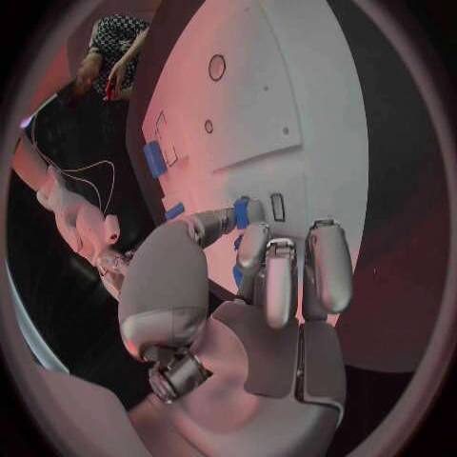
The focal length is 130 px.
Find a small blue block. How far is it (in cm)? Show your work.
Position in the image: (152, 152)
Edges: (149, 142), (160, 174)
Size in the image = √((160 - 149)² + (174 - 142)²) = 34 px
Actual size ≈ 5.8 cm
Depth = focal length × actual size / size in the image = 130 × 5.8 / 34 = 22.2 cm
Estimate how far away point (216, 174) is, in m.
0.155
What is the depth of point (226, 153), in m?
0.127
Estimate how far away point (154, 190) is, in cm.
38.6
